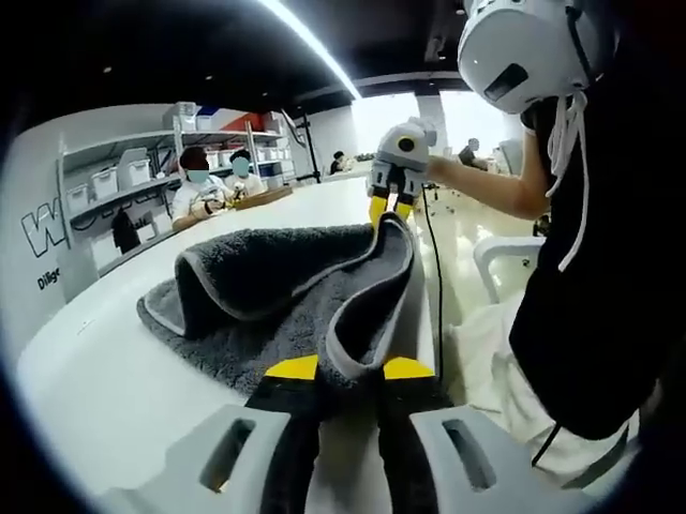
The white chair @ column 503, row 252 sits 43 cm from the camera.
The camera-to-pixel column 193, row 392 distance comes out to 12 cm.
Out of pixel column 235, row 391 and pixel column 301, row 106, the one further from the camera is pixel column 301, row 106.
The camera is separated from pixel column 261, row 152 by 363 cm.
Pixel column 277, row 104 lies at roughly 408 cm from the camera.
